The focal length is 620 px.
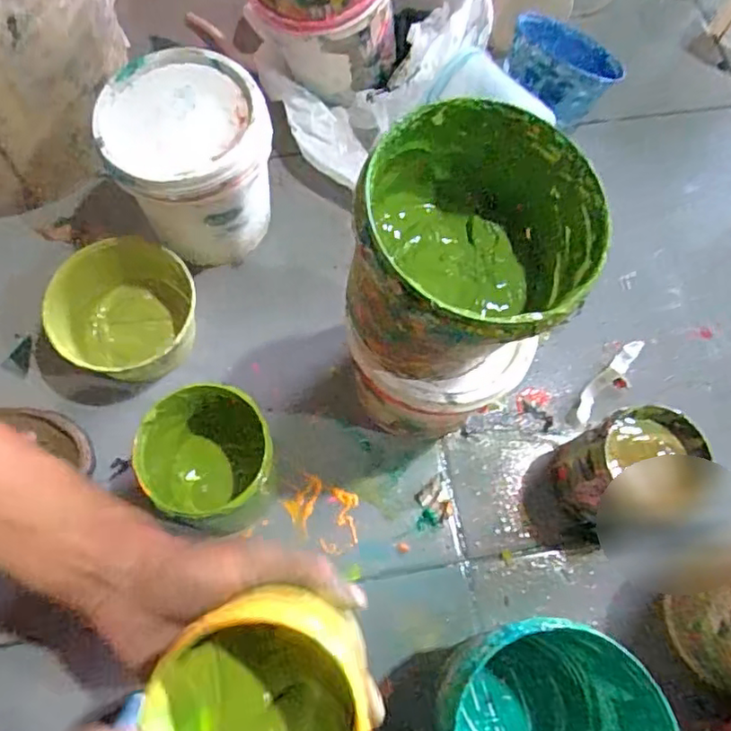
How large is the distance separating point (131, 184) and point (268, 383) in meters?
0.184

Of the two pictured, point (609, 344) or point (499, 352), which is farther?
point (609, 344)

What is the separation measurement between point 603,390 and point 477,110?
0.295 meters

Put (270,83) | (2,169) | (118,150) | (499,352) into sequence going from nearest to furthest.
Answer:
(499,352) < (118,150) < (2,169) < (270,83)

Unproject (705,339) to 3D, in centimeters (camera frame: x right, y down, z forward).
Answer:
(30.4, -2.3, 55.7)

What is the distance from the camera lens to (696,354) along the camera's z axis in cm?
54.9

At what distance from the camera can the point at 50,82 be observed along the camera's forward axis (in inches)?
19.11

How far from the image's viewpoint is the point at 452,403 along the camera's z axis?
395 millimetres

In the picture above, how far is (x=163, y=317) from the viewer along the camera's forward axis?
54.7 cm

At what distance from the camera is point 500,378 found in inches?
15.83

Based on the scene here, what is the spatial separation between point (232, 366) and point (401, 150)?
264mm

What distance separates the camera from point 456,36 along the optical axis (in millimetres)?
552

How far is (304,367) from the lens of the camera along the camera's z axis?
52.2 centimetres

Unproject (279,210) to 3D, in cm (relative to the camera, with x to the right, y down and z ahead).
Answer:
(-8.1, -14.6, 58.8)

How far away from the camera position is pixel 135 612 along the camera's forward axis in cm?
32.4

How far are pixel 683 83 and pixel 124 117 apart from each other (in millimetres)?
562

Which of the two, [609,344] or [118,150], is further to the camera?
[609,344]

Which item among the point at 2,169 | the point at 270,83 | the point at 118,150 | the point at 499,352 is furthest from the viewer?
the point at 270,83

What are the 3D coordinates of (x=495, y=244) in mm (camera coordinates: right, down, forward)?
(76, -71, 367)

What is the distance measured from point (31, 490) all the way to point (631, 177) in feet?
1.895

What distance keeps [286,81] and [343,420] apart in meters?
0.324

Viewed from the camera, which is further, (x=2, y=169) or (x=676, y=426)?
(x=2, y=169)

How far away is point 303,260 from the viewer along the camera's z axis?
559mm
